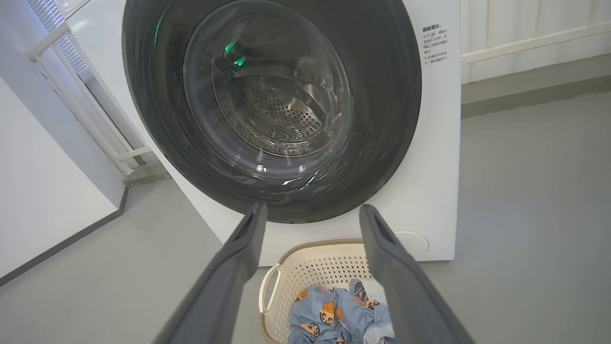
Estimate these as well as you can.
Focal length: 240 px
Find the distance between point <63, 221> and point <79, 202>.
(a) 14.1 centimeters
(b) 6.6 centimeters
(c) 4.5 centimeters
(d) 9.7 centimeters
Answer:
a
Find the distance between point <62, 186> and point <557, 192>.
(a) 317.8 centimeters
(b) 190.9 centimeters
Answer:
b
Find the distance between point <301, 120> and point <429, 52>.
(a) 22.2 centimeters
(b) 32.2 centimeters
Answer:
a
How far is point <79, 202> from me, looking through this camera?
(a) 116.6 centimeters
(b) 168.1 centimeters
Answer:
a
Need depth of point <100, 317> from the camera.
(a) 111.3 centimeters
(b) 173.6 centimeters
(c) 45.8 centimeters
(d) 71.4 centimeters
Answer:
d
